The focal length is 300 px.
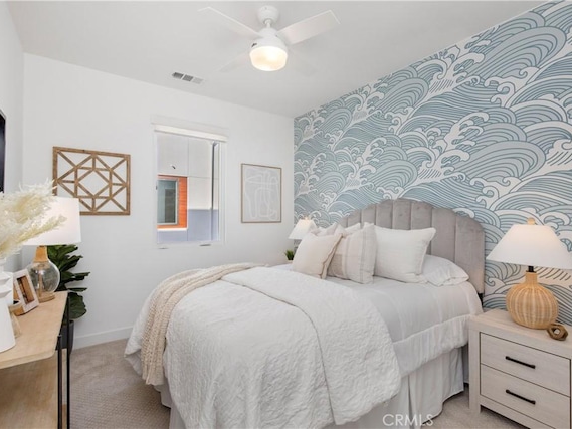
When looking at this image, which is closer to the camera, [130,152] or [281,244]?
[130,152]

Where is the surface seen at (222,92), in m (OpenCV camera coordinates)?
(-0.75, -1.44, 3.50)

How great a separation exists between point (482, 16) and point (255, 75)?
1955 mm

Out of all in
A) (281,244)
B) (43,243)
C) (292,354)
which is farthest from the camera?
(281,244)

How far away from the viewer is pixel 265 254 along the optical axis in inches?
163

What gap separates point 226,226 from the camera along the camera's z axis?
3.79 m

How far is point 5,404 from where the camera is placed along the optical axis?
1.16 meters

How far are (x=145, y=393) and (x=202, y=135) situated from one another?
2.70 metres

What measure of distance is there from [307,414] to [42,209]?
140 cm

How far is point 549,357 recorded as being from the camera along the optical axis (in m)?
1.69

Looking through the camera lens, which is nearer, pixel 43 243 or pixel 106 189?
pixel 43 243

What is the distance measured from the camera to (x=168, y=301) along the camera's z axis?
1816mm

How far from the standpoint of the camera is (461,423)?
1.87 meters

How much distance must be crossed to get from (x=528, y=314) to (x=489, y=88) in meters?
1.71

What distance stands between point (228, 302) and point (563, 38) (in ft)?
9.20

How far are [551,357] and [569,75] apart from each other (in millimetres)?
1805

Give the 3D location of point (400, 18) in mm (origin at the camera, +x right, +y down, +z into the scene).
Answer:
(844, -1449, 2225)

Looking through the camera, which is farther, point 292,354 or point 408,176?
point 408,176

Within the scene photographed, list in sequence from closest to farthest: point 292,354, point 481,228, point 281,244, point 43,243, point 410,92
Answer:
point 292,354 < point 43,243 < point 481,228 < point 410,92 < point 281,244

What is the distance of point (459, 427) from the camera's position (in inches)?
72.1

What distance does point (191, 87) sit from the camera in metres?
3.35

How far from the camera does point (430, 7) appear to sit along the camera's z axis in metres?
2.12

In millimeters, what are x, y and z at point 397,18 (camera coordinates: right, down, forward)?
(821, -1448, 2223)
